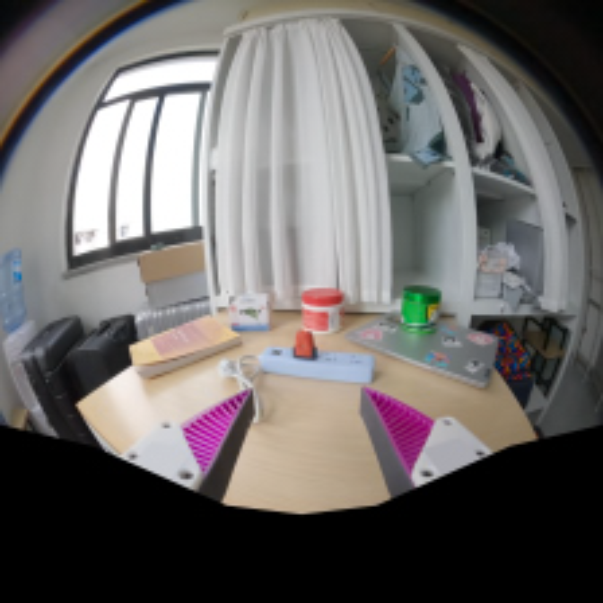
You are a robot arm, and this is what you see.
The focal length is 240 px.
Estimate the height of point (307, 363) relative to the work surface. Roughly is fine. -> About 3cm.
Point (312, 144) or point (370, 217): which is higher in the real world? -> Point (312, 144).
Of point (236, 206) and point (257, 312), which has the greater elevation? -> Point (236, 206).
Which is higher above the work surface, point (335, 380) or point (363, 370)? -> Point (363, 370).
